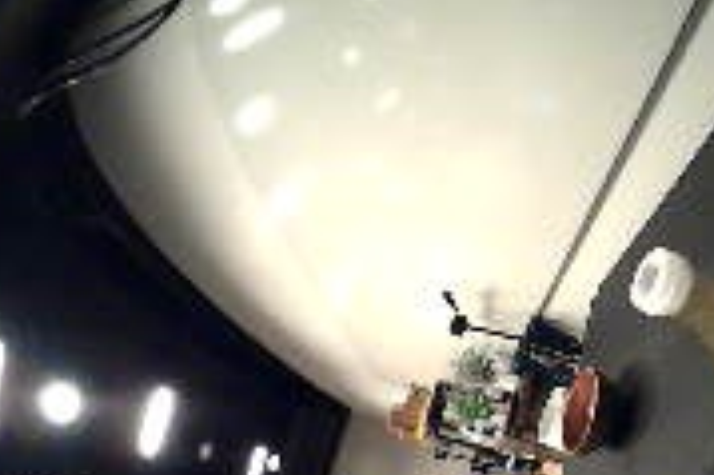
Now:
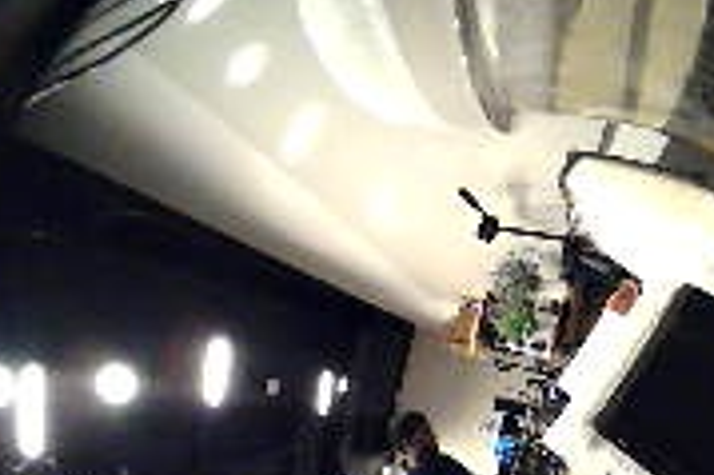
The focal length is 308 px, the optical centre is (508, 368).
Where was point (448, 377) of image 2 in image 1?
[381, 469]
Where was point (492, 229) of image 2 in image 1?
[461, 326]
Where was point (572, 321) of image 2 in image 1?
[521, 408]
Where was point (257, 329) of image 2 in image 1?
[198, 389]
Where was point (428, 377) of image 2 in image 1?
[360, 468]
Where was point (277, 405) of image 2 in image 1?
[208, 471]
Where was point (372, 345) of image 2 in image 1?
[307, 426]
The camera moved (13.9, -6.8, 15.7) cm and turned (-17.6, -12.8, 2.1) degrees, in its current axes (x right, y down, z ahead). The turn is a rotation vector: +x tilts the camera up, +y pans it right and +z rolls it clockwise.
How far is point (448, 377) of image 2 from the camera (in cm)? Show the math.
Same point in image 1: (381, 469)
Lens distortion: too large to triangulate
Depth by eye ≈ 642.5 cm
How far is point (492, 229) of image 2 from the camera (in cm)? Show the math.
Same point in image 1: (461, 326)
Lens distortion: too large to triangulate
Depth by eye ≈ 111.3 cm
